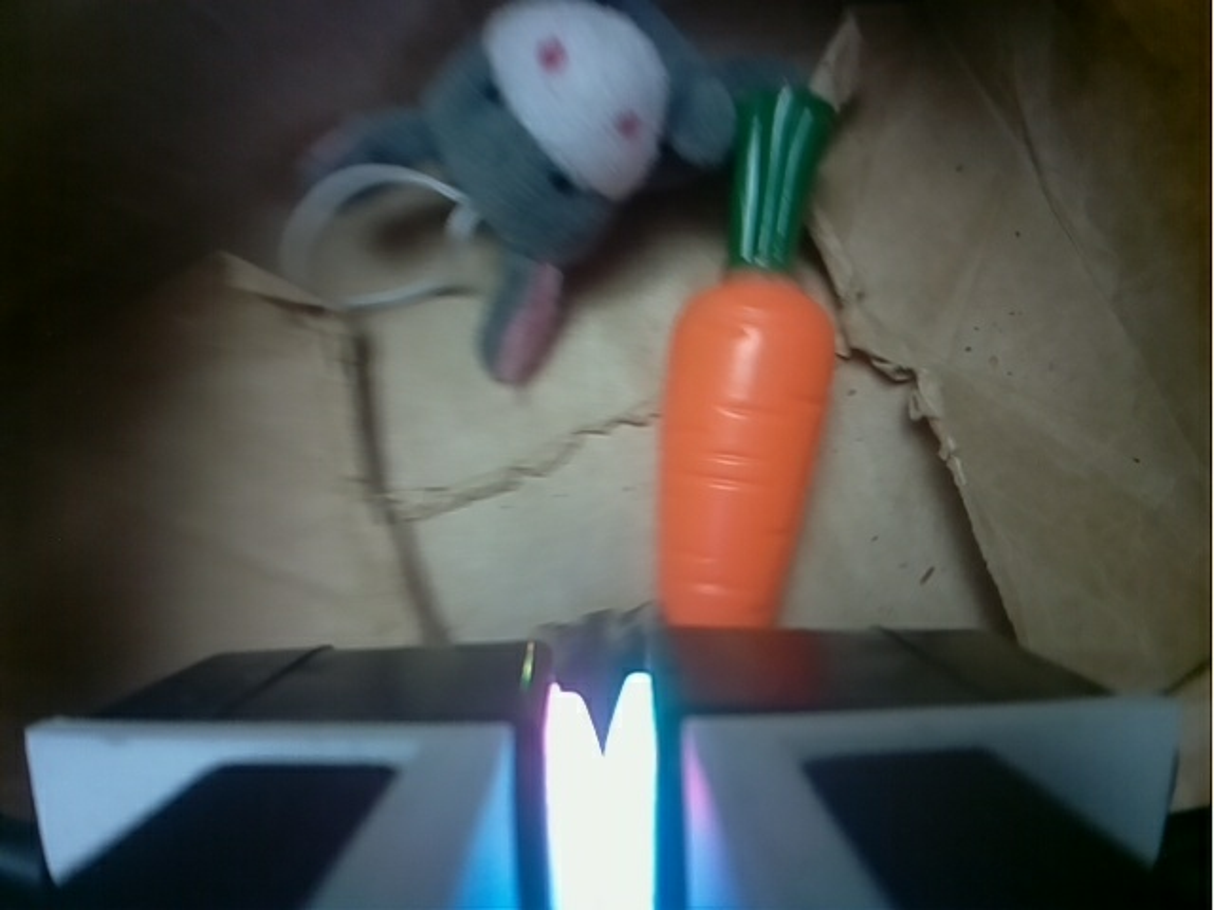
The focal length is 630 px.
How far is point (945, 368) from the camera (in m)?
0.120
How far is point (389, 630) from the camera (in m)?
0.121
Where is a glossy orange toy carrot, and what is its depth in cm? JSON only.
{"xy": [752, 345], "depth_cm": 9.8}
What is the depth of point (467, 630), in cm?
12.1
